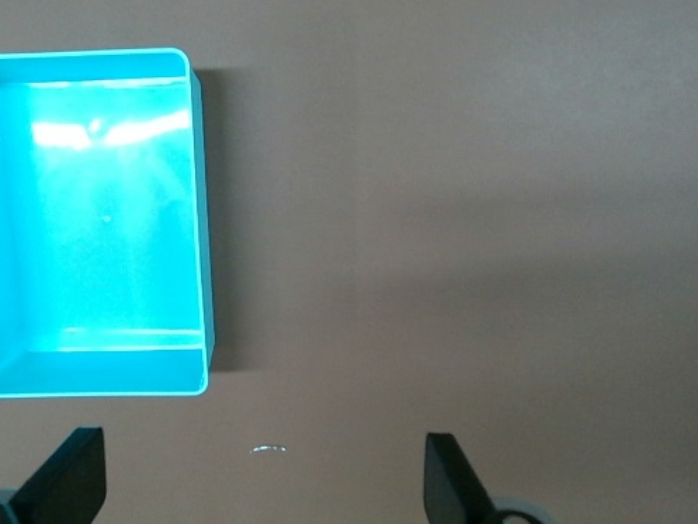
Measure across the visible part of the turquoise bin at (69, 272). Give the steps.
True span ≈ 32.2 cm
Edges: (58, 54), (76, 395)
Span in pixels = √((76 − 58)² + (395 − 54)²) = 341 px
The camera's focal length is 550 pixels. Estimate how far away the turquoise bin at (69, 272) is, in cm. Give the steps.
Depth = focal length × true span ÷ span in pixels = 550 × 32.2 ÷ 341 = 51.9 cm
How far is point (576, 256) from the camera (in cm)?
60.4
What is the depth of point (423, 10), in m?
0.557
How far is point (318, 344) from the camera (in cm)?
62.5
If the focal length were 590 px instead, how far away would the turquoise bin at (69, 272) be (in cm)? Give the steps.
Depth = focal length × true span ÷ span in pixels = 590 × 32.2 ÷ 341 = 55.7 cm
